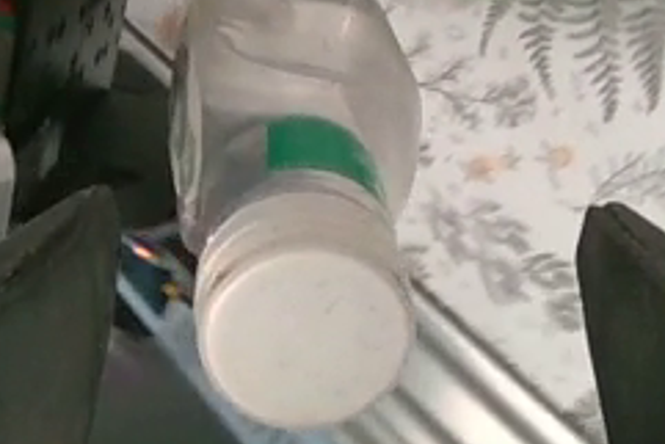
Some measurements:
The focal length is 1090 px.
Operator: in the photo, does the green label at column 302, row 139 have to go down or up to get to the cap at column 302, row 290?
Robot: down
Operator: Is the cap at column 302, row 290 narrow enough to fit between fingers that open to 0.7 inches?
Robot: no
